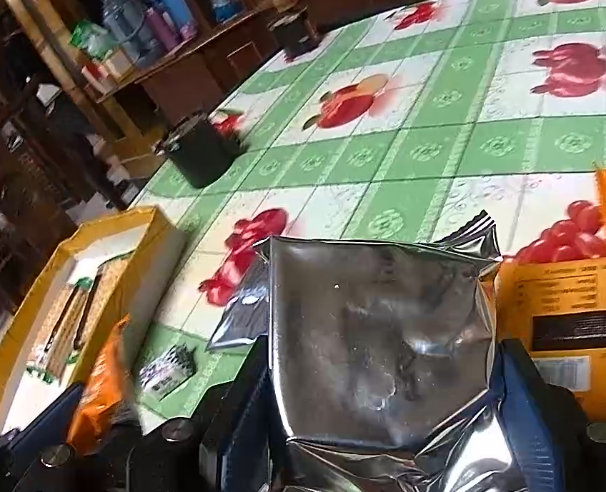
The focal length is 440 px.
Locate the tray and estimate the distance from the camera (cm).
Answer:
(35, 330), 39.5 cm

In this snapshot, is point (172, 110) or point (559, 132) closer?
point (559, 132)

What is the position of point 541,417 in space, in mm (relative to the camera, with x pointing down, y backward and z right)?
(36, -75, 47)

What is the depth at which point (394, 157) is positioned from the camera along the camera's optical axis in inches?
11.94

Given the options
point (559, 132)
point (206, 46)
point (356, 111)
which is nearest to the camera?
point (559, 132)

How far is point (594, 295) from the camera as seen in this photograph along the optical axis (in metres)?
0.139

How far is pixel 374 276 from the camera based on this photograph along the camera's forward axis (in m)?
0.112

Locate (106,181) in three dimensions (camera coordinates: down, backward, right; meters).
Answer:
(-0.161, -1.076, -0.526)

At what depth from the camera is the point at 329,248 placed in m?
0.118

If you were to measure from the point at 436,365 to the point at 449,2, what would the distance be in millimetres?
527

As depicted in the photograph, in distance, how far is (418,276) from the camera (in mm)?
110

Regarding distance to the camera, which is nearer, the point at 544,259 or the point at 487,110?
the point at 544,259

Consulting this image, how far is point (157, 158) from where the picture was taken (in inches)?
85.75

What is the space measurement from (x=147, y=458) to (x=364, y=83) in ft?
1.350

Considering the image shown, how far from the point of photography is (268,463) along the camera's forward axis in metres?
0.098

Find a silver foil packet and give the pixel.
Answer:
(385, 373)

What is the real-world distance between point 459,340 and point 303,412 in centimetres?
4.2

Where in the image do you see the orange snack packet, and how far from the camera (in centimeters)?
[103, 380], 13.6 centimeters

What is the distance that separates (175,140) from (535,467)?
15.91 inches

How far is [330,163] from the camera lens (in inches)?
13.45
